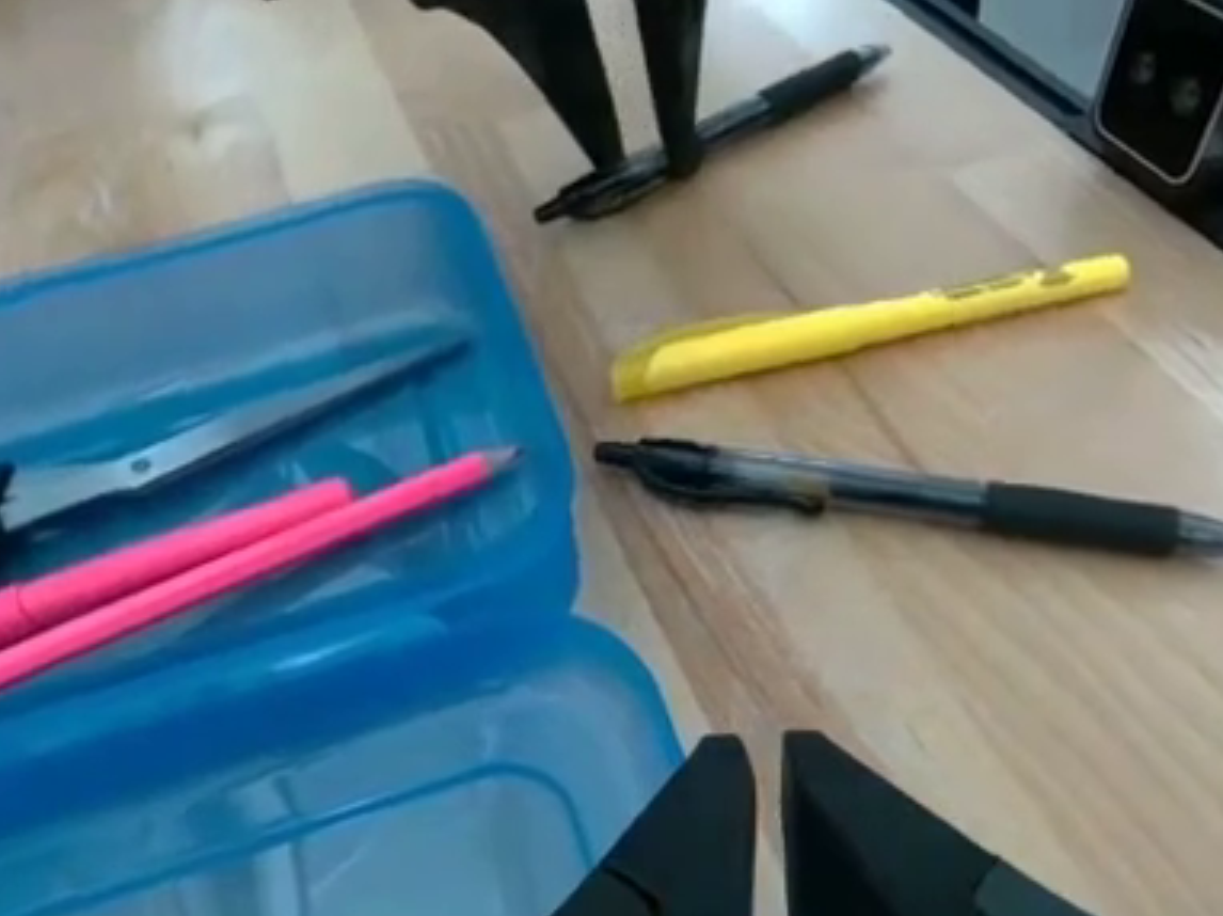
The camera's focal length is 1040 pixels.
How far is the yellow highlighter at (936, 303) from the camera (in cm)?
26.9
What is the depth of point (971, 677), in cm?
20.7
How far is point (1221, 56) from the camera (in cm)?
25.8
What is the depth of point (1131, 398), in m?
0.248
